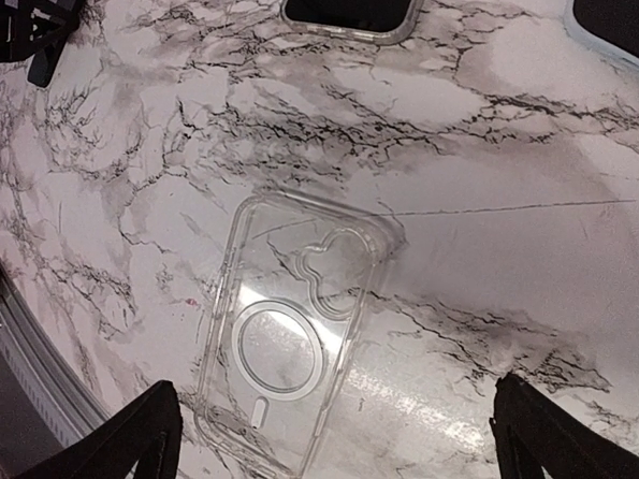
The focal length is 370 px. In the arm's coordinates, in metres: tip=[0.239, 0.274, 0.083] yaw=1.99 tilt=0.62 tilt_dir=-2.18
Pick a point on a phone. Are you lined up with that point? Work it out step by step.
Phone: pixel (361, 1)
Where the gripper would land if it went straight down: (393, 341)
Offset right in the picture ≈ -0.007 m
Offset up in the picture ≈ 0.166 m
Picture right, in the arm's axes = (cos(yaw), sin(yaw)) = (cos(1.99), sin(1.99)) = (-0.407, 0.913)
Picture up, in the arm's axes = (-sin(yaw), cos(yaw)) = (-0.913, -0.407)
Move = offset right · picture right + offset up · picture up = -0.007 · (-0.407, 0.913) + 0.166 · (-0.913, -0.407) = (-0.149, -0.074) m
Goal = tip + move = (0.239, 0.274) + (-0.149, -0.074) = (0.090, 0.200) m
Distance to move = √((-0.149)² + (-0.074)²) = 0.166 m
Lined up (within 0.02 m)? 0.166 ≥ 0.02, so no
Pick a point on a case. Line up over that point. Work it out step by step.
Case: pixel (304, 259)
Where the gripper would land if it went straight down: (393, 341)
Offset right in the picture ≈ -0.044 m
Offset up in the picture ≈ 0.039 m
Picture right, in the arm's axes = (cos(yaw), sin(yaw)) = (cos(1.99), sin(1.99)) = (-0.407, 0.913)
Picture up, in the arm's axes = (-sin(yaw), cos(yaw)) = (-0.913, -0.407)
Move = offset right · picture right + offset up · picture up = -0.044 · (-0.407, 0.913) + 0.039 · (-0.913, -0.407) = (-0.018, -0.056) m
Goal = tip + move = (0.239, 0.274) + (-0.018, -0.056) = (0.221, 0.218) m
Distance to move = √((-0.018)² + (-0.056)²) = 0.059 m
Lined up to begin with (within 0.02 m)? 0.059 ≥ 0.02, so no
